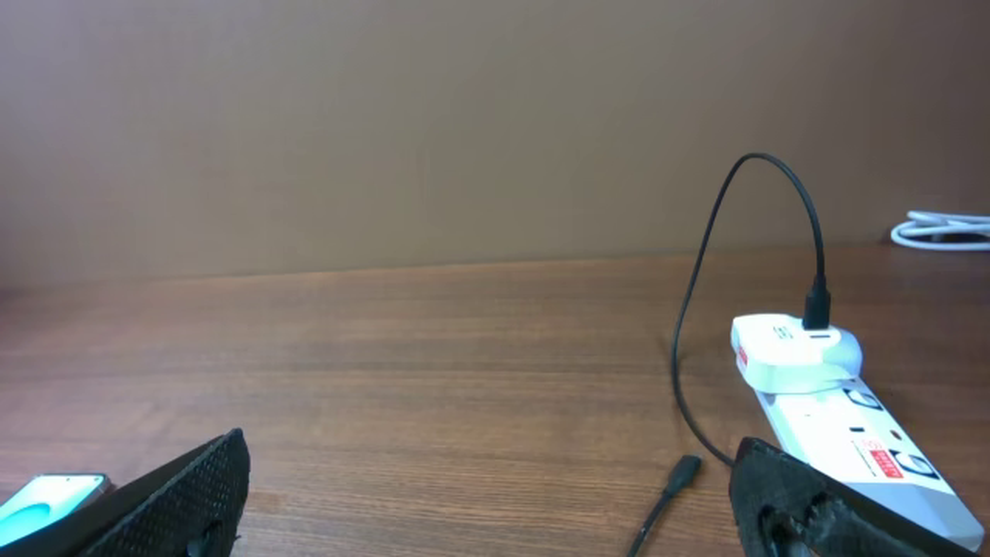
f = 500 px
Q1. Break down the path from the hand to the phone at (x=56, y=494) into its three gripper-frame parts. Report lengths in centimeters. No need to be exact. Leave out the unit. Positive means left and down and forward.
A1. +31, +22, +19

